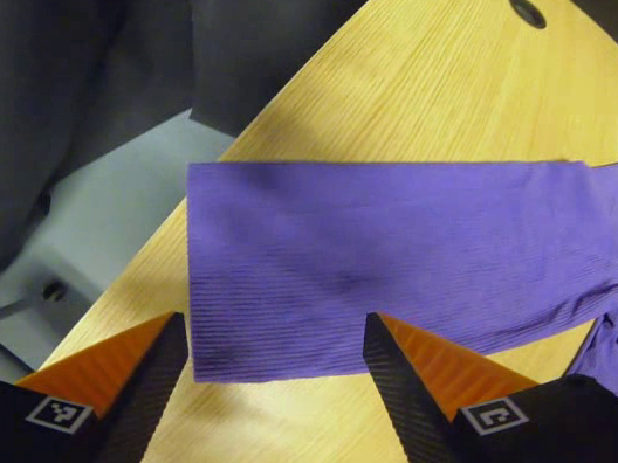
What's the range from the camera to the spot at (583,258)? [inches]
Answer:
10.3 inches.
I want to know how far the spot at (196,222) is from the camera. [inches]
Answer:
8.0 inches.
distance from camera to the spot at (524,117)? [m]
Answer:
0.277 meters.
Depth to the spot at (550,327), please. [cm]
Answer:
23.8 centimeters.
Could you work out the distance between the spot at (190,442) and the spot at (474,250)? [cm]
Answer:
22.5 centimeters.
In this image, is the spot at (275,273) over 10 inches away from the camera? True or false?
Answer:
False.
